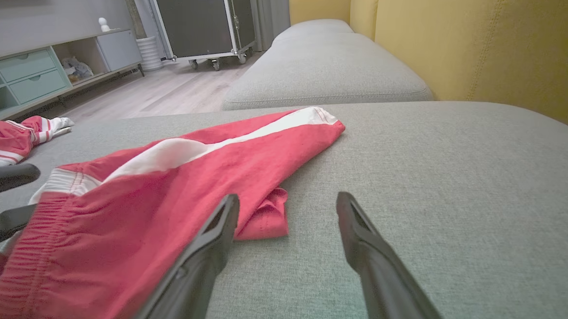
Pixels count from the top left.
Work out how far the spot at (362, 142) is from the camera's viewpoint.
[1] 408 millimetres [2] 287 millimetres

[2] 287 millimetres

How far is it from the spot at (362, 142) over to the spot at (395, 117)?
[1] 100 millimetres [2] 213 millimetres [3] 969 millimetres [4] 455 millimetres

[1] 100 millimetres

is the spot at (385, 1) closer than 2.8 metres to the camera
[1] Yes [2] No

[1] Yes

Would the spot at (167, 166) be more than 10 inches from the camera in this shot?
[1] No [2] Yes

[1] No

